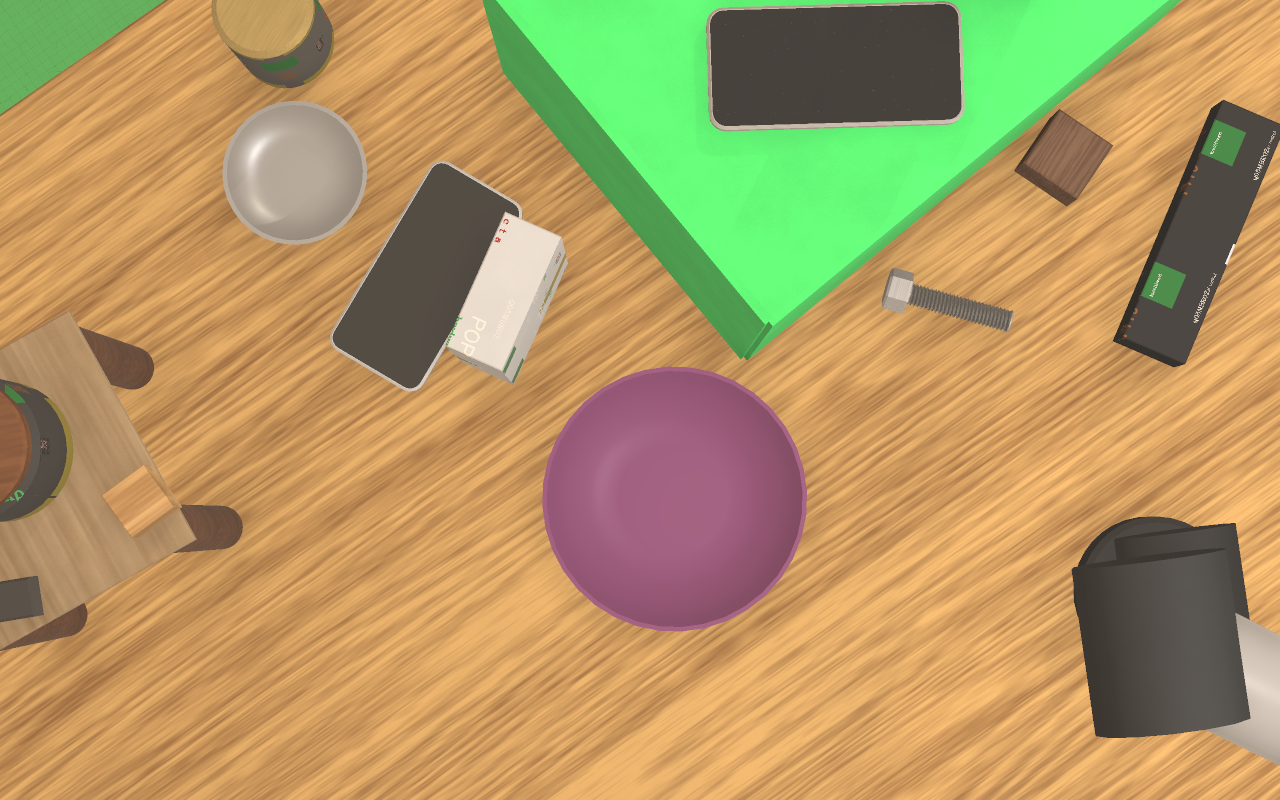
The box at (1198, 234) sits 5.6 feet from the camera.
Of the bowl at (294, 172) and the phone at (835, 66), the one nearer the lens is the phone.
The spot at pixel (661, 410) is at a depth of 5.7 feet.
